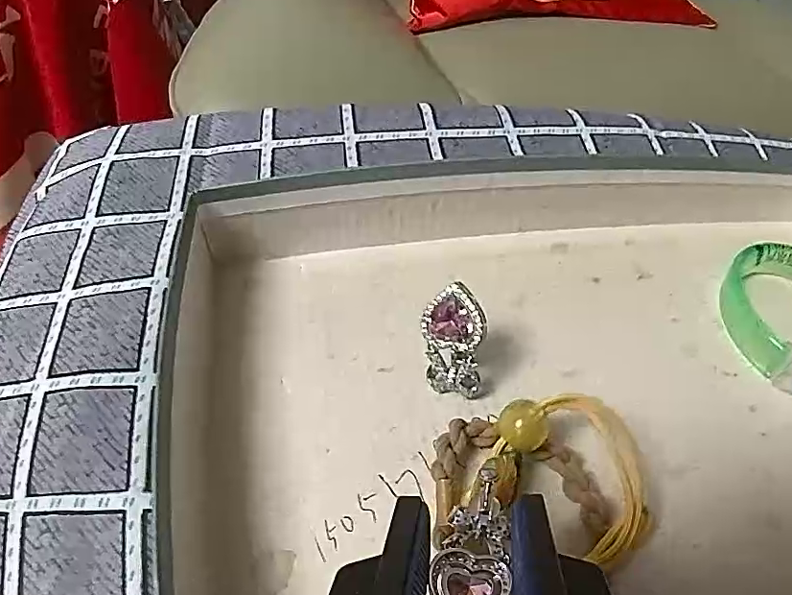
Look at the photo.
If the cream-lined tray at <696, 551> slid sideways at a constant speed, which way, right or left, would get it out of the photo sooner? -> Right
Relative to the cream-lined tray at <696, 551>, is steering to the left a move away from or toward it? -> Away from
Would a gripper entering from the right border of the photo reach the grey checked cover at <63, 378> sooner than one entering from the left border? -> No
